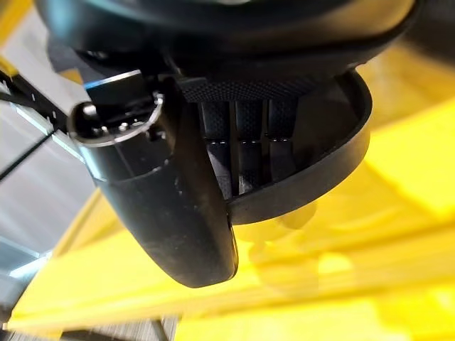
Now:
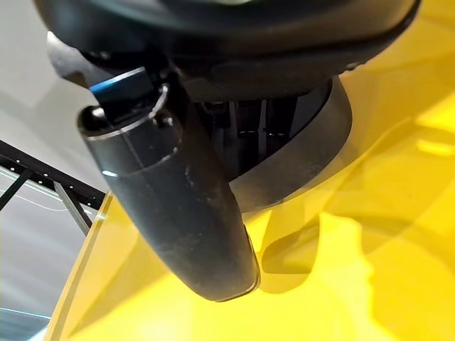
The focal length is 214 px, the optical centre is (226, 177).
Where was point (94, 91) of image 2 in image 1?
on the gripper
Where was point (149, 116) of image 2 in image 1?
moved
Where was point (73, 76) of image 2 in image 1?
on the gripper
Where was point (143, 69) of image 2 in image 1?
on the gripper
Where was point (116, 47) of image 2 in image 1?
on the gripper
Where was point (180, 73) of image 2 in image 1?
on the gripper
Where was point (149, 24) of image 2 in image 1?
on the gripper
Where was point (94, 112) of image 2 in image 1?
on the gripper
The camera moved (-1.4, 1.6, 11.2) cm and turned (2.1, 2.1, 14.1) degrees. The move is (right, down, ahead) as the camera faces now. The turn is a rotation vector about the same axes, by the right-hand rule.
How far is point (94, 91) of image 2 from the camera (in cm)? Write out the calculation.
In image 1: it moves with the camera, so can't triangulate
Estimated depth ≈ 5.3 cm
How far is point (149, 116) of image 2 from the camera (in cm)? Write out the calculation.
In image 1: it moved, so can't triangulate
Estimated depth ≈ 5.3 cm
